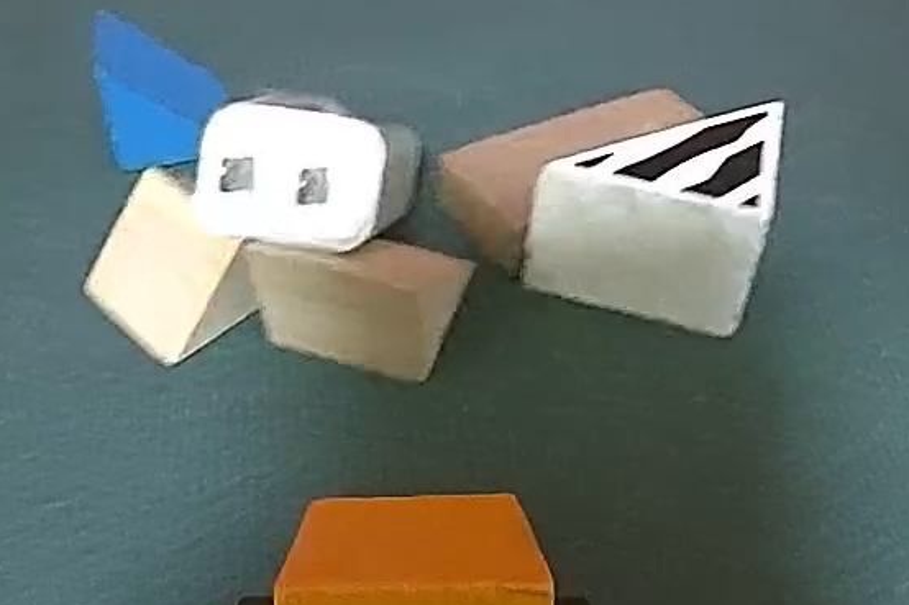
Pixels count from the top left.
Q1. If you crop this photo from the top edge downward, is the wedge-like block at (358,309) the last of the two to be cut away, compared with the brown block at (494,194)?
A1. yes

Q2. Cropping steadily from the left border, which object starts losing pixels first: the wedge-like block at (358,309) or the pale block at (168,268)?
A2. the pale block

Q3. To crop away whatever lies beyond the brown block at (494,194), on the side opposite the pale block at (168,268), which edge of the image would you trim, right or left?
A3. right

